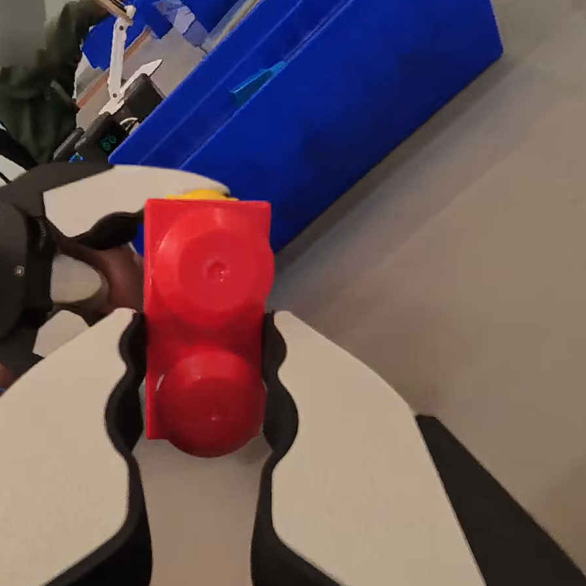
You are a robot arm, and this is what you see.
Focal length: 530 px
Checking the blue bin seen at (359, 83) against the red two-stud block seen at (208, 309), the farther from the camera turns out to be the blue bin.
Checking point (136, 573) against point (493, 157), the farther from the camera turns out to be point (493, 157).
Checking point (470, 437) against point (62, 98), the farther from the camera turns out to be point (62, 98).
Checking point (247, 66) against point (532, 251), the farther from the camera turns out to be point (247, 66).
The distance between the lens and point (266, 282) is 119mm.
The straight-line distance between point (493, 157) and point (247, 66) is 284mm.
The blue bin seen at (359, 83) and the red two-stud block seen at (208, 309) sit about 301mm from each other.
